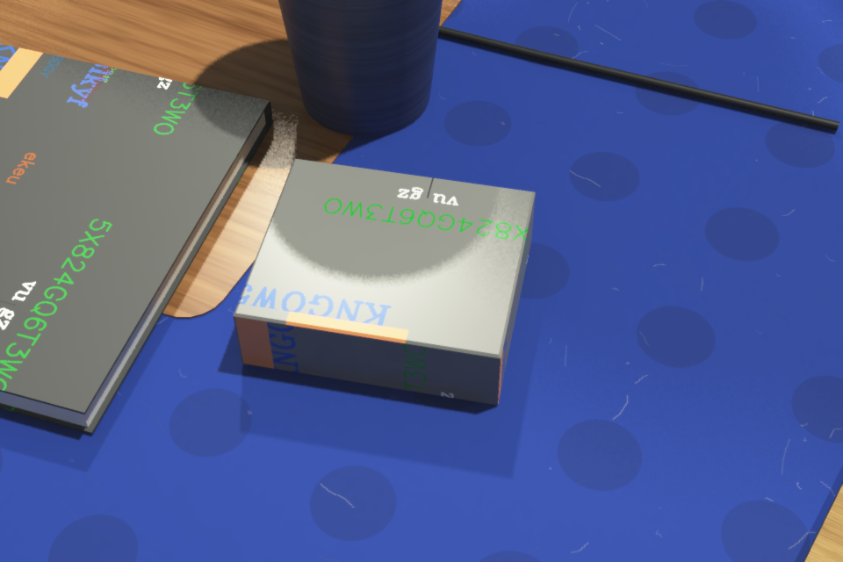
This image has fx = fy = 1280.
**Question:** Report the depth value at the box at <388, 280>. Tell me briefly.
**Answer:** Looks like 16.0 in.

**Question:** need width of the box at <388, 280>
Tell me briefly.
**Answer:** That'd be about 3.4 in.

